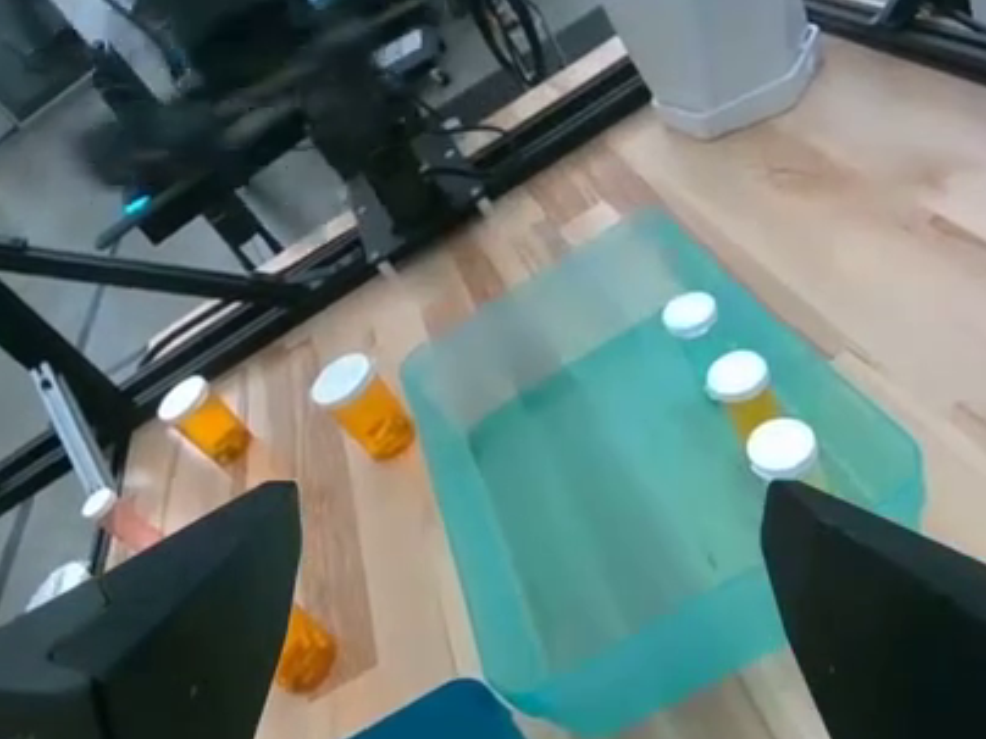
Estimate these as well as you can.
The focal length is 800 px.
Query: Which is more near to the fingers, the small bottle at pixel [740, 371] or the light green tray at pixel [599, 491]?
Result: the small bottle
Query: how far do I still have to push forward to be even with the white cap at pixel [782, 445]
[inches] Roughly is fine.
Result: 8in
Query: Identify whether the white cap at pixel [782, 445] is left or right of the gripper in the image.
Result: right
